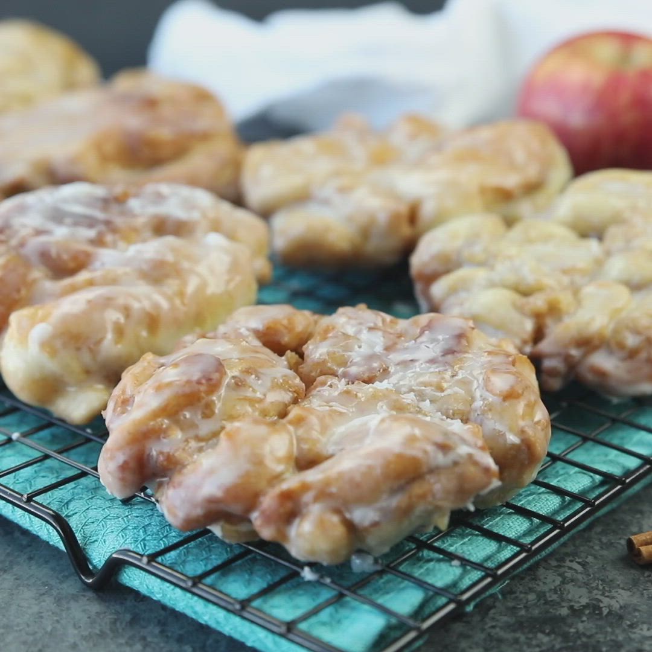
Query: I'd like the real length of the glazed apple fritter near (326, 426), please.
Result: 105 mm
Query: distance from camera to the glazed apple fritter near (326, 426)?
Result: 362 mm
